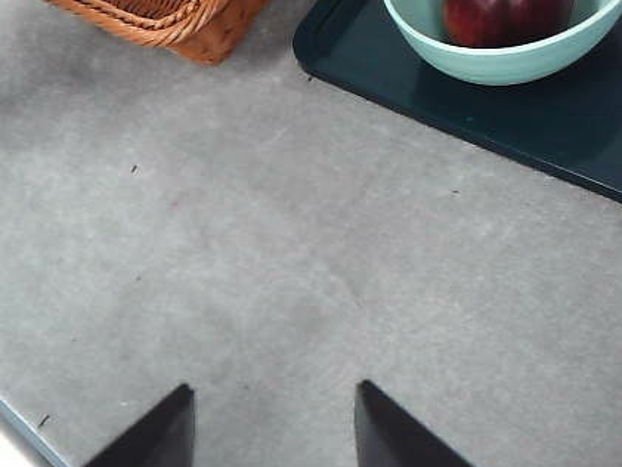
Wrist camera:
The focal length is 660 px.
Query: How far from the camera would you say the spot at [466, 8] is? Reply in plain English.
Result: 32.4 centimetres from the camera.
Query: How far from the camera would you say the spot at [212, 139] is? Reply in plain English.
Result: 40.5 centimetres from the camera.
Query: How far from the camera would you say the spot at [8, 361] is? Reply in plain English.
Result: 37.7 centimetres from the camera.
